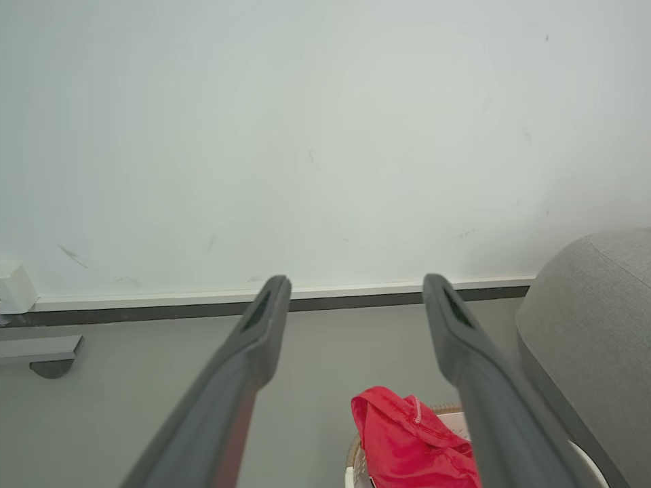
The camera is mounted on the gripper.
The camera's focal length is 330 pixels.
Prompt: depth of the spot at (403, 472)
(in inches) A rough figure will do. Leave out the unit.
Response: 15

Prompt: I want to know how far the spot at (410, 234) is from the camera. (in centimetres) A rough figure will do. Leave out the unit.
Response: 75

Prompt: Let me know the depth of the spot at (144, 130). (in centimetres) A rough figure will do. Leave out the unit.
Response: 58

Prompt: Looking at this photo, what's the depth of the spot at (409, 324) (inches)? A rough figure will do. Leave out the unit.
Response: 31

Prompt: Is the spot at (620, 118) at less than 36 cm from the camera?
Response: no

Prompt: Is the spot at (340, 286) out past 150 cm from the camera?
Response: no

